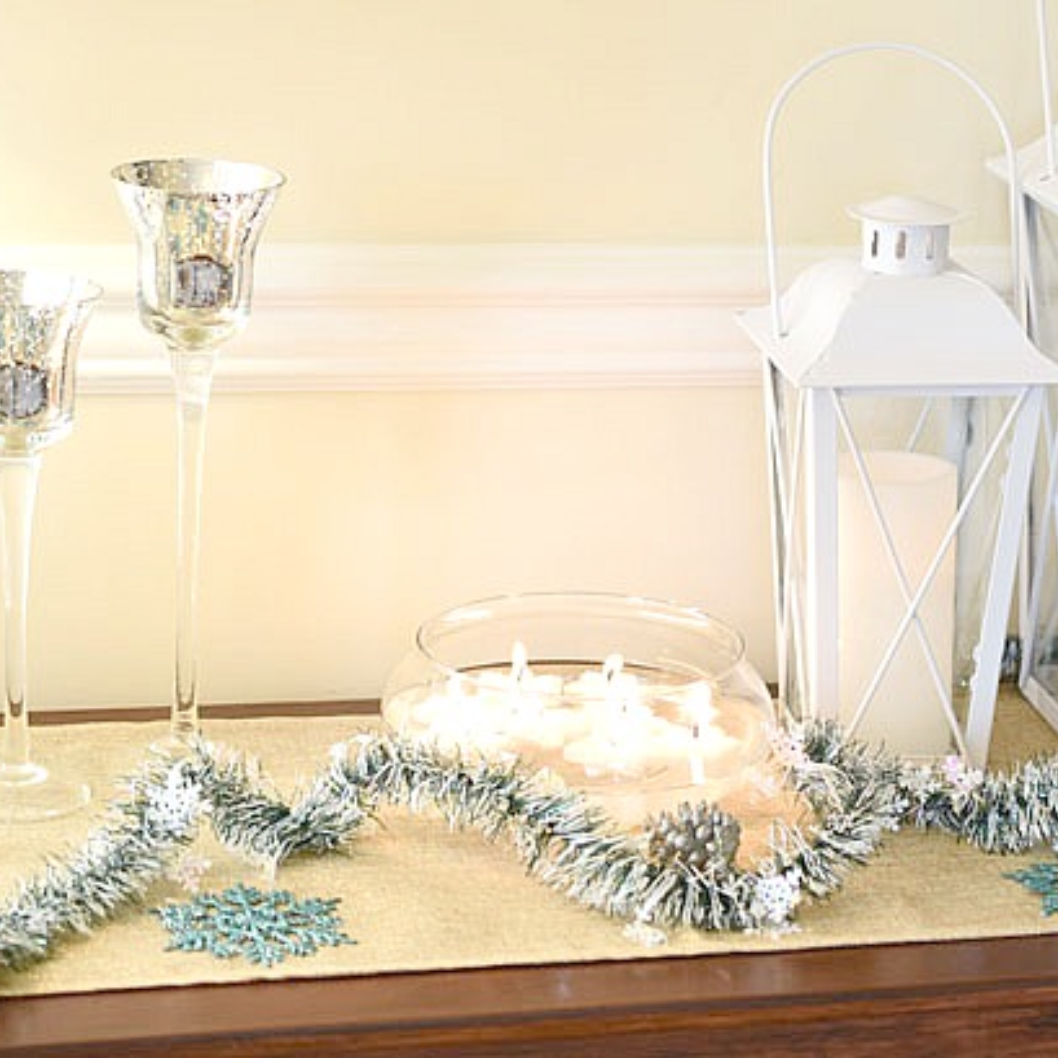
At its longest, the glittered snowflake at 252,924 measures roughly 0.1 m.
Of the two objects, the glass bowl at 591,697 and the large white lantern at 896,469, the larger is the large white lantern.
The estimated length of the white candle inside lantern at 885,606 is 0.2 m.
From one end to the other, the mercury glass candlestick holder at 192,324 is roughly 0.3 m.
distance from the mercury glass candlestick holder at 192,324 to the white candle inside lantern at 885,606 is roughly 0.4 m
